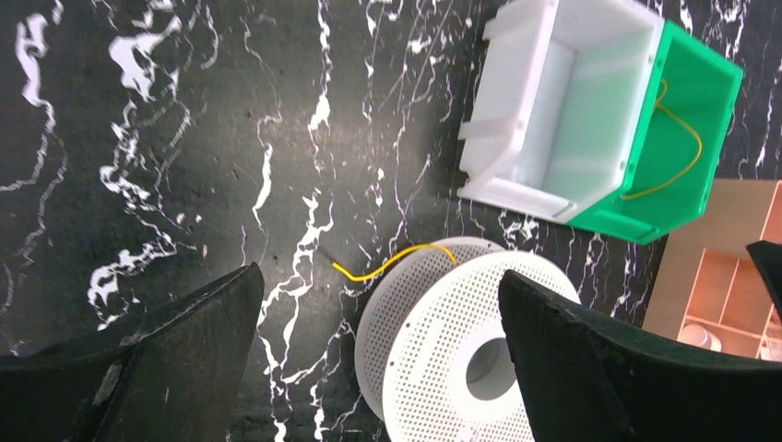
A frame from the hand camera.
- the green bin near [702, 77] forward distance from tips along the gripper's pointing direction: 26.8 cm.
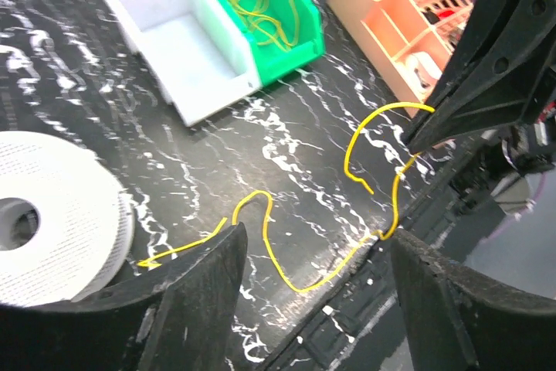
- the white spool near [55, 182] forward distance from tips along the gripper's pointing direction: 14.5 cm.
